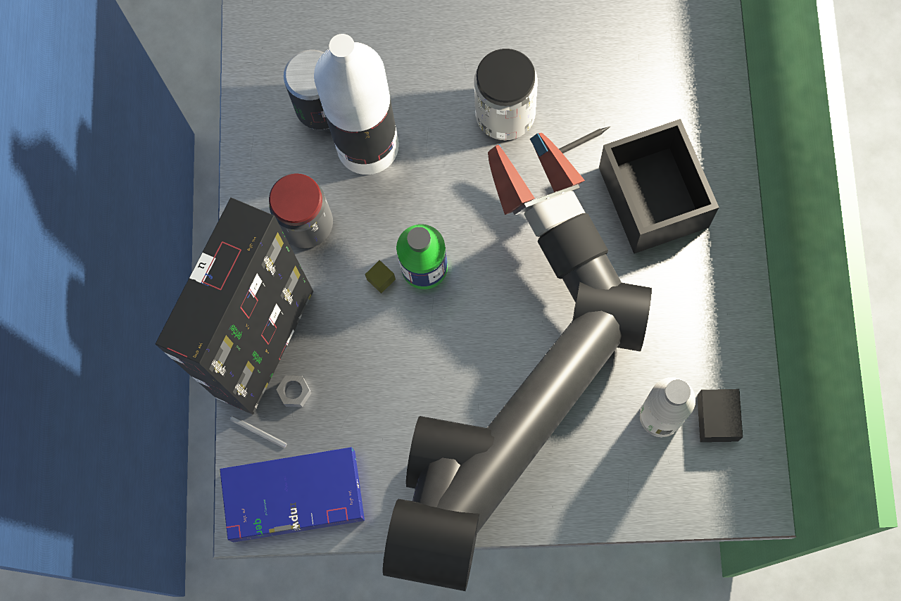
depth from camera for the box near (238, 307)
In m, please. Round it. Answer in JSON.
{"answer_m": 1.5}
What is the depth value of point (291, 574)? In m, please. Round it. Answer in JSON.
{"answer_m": 2.4}
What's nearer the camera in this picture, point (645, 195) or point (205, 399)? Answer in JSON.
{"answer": "point (645, 195)"}
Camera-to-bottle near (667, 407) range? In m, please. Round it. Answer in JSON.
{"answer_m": 1.6}
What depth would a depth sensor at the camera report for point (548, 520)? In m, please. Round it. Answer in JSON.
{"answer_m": 1.7}
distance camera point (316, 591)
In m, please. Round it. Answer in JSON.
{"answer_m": 2.4}
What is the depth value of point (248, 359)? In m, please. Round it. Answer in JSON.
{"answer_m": 1.6}
